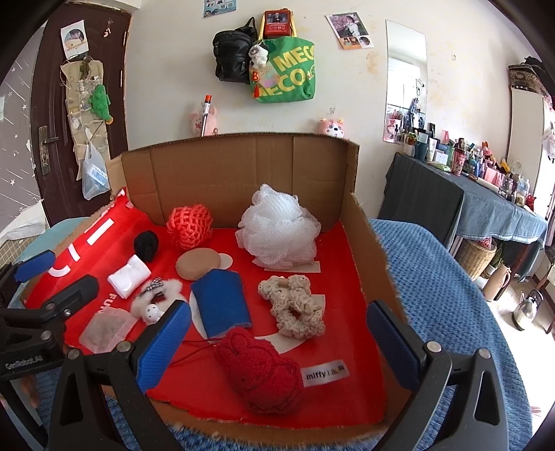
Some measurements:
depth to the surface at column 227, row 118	108.0 centimetres
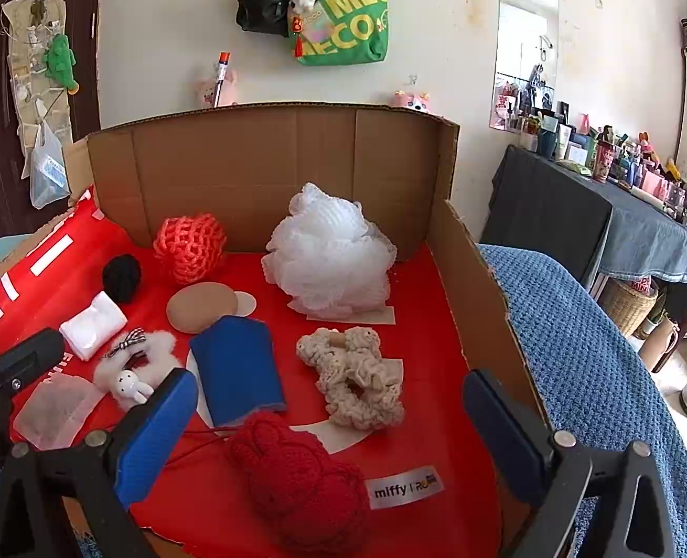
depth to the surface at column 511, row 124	107.9 centimetres
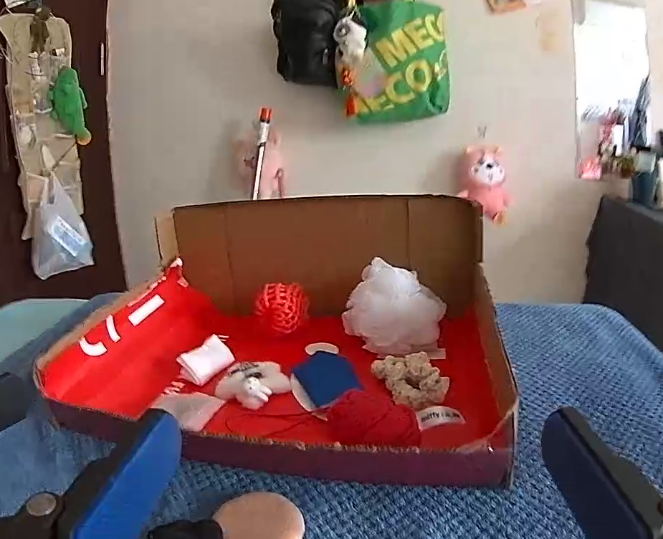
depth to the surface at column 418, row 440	26.1 centimetres
